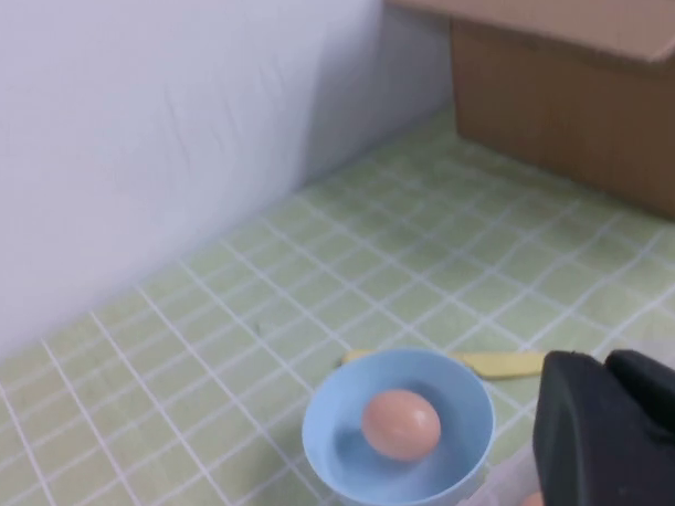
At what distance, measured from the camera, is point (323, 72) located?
69.7 cm

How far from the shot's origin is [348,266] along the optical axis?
0.61 metres

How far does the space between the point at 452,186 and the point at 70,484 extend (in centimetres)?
43.1

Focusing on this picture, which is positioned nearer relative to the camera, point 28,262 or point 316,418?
point 316,418

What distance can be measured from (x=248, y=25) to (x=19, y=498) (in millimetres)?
433

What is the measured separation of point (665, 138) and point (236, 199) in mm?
399

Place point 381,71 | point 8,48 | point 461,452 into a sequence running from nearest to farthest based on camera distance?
point 461,452 → point 8,48 → point 381,71

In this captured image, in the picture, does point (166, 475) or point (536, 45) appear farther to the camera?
point (536, 45)

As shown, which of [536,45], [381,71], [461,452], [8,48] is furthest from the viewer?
[381,71]

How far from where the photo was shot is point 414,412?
398mm

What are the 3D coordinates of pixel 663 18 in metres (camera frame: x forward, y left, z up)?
(0.483, -0.233, 0.168)

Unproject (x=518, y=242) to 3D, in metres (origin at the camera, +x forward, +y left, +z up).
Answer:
(0.582, -0.157, 0.009)

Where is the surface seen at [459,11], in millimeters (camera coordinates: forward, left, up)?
(611, -110, 218)

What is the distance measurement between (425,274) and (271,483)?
224 mm

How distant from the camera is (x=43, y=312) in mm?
618

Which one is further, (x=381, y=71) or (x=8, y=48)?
(x=381, y=71)

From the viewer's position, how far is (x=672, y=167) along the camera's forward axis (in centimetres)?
54.2

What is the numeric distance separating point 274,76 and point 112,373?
0.32m

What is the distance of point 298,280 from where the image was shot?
61.1 centimetres

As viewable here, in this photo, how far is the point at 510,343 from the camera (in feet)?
1.60

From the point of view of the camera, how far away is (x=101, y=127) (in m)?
0.58

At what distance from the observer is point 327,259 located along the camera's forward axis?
628 mm

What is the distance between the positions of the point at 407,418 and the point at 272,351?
17.4cm
